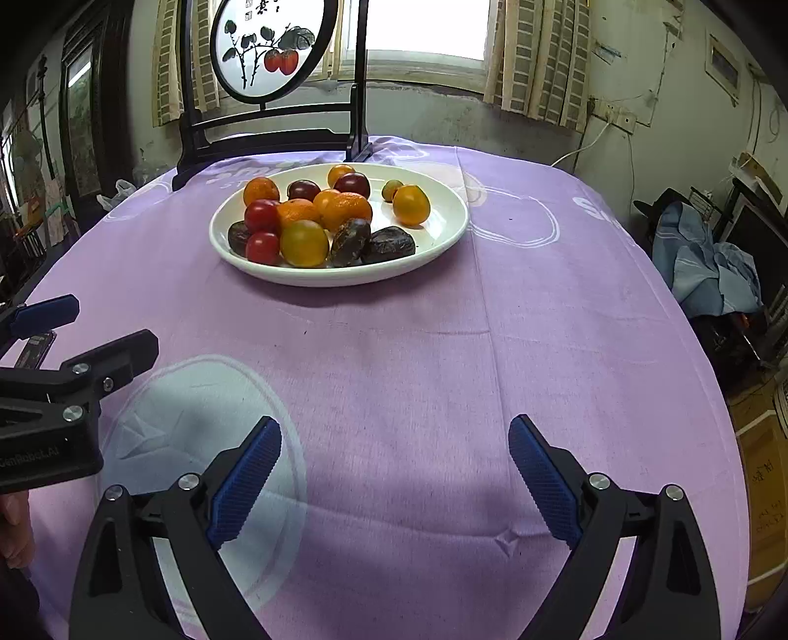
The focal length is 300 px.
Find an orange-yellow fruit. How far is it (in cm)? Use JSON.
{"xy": [411, 203], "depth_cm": 27.0}
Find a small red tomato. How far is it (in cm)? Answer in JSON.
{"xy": [264, 245], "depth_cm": 21.3}
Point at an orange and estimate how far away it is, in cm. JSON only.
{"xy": [348, 205], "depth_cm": 24.0}
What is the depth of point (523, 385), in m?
0.181
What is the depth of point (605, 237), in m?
0.320
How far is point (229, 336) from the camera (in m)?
0.194
